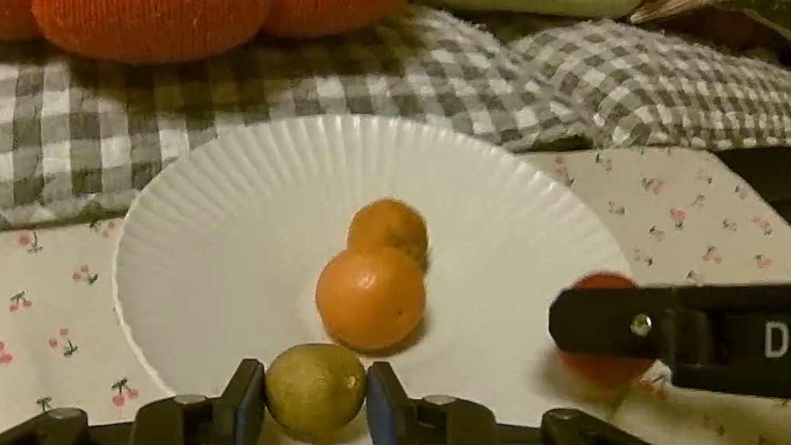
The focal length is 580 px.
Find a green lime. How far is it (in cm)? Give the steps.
Location: (315, 392)
Edges: (315, 343), (315, 444)
Apparent span = 444 − 343 = 101 px
Physical span ≈ 2.7 cm
Depth = focal length × physical span / apparent span = 580 × 2.7 / 101 = 15.5 cm
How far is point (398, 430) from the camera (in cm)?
10.7
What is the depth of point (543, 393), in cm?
18.9
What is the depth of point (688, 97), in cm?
41.6
